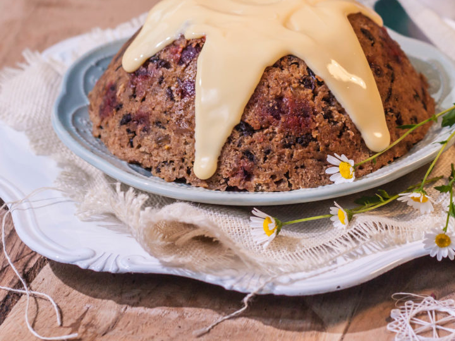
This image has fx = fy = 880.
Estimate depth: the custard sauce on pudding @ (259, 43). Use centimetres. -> ~49.0 cm
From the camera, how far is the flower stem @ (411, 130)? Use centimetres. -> ~50.0 cm
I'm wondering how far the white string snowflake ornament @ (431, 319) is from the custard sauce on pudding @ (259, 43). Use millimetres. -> ~176 mm
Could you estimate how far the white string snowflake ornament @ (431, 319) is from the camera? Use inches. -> ~17.8 in
